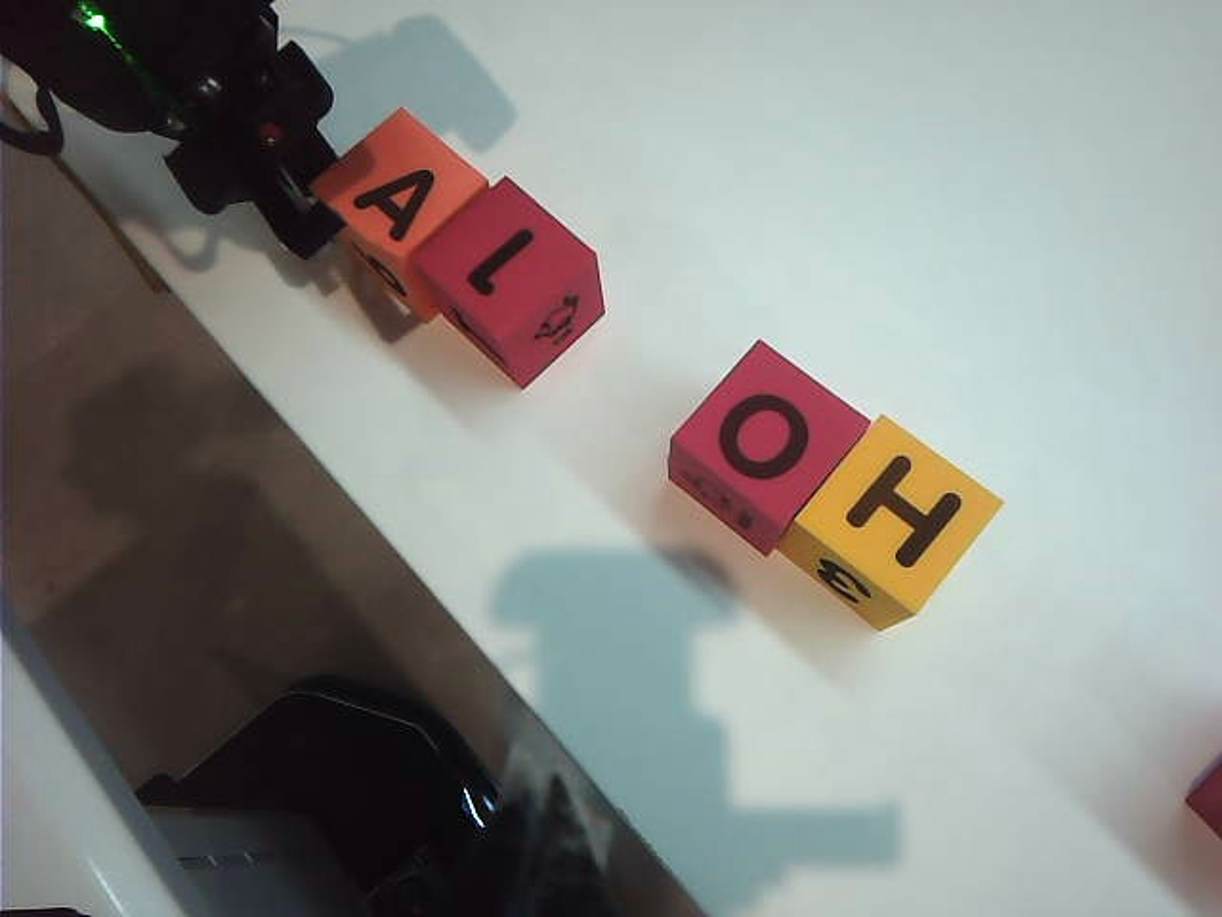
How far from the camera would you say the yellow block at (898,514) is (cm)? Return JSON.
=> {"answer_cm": 29}
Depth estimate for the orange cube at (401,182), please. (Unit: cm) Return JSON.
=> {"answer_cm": 34}
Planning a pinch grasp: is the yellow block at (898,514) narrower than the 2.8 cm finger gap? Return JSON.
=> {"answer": false}
